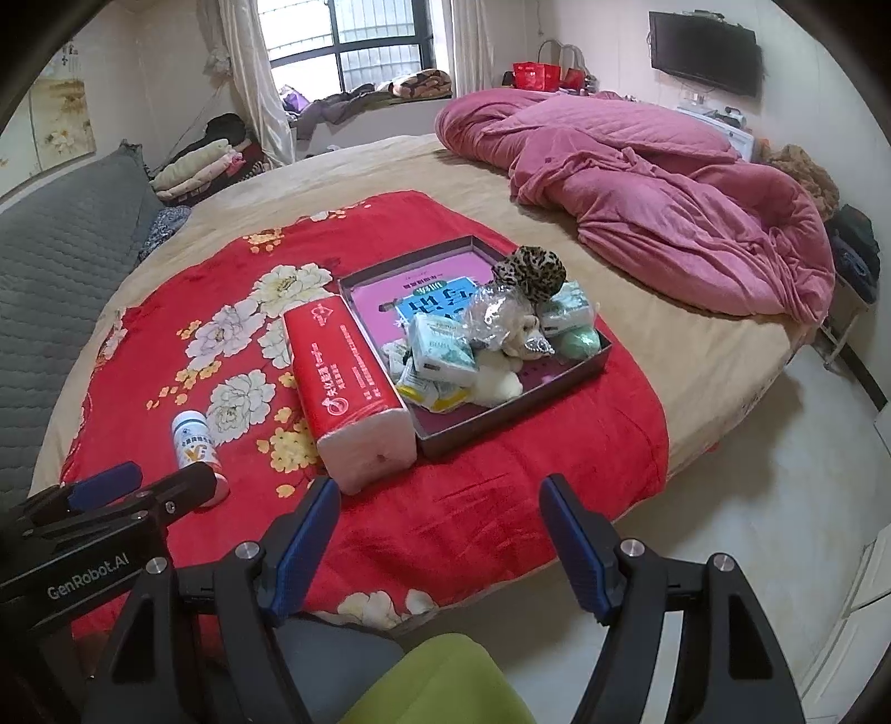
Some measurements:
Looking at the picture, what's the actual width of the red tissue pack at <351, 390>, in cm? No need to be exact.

7

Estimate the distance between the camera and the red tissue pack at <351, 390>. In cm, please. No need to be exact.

25

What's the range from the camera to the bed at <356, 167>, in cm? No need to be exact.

107

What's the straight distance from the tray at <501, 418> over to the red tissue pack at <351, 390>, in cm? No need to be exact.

14

